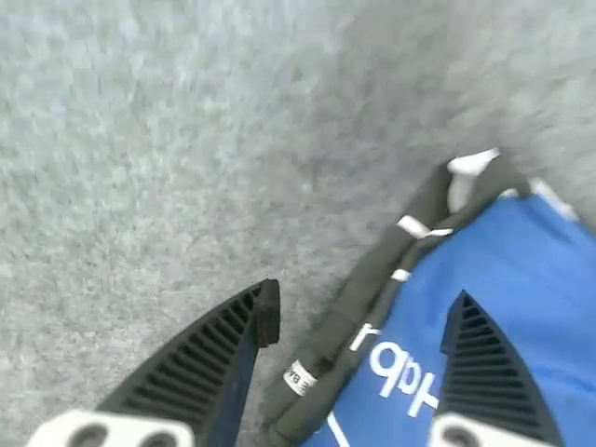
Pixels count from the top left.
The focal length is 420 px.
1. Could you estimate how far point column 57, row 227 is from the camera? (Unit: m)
About 0.166 m from the camera.
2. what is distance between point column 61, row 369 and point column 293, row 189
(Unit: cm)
It's about 12.0 cm.
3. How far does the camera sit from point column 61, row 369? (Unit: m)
0.173 m.
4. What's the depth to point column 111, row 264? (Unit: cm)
Close to 17.0 cm.
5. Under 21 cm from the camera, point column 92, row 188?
yes
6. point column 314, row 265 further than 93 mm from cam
yes
